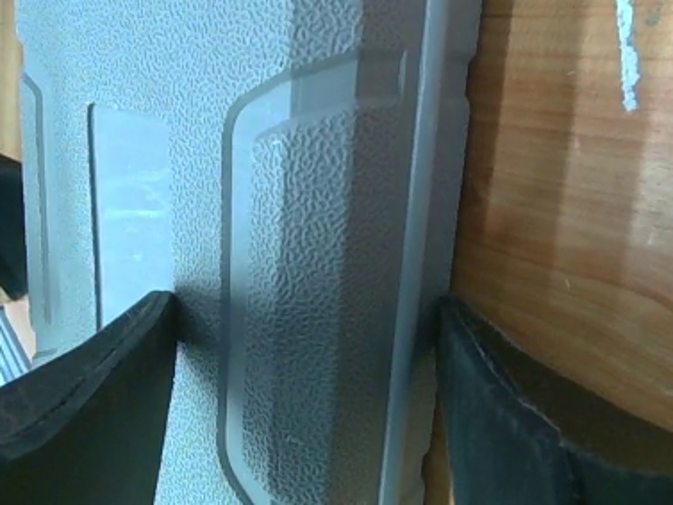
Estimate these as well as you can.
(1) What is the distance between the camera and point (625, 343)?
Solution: 0.120 metres
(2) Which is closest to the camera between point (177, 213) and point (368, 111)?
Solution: Point (368, 111)
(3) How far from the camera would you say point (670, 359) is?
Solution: 0.113 metres
